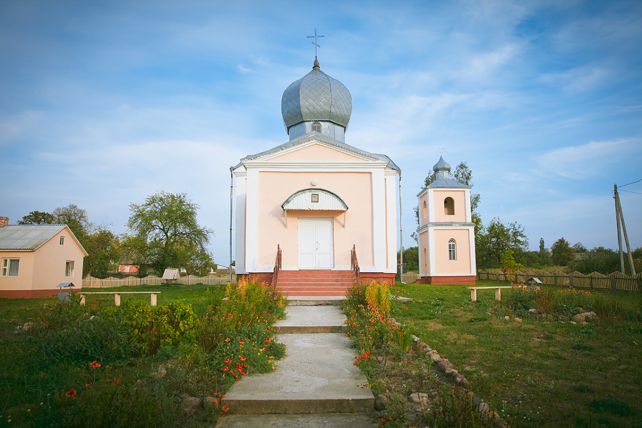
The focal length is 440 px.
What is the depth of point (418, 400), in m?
4.906
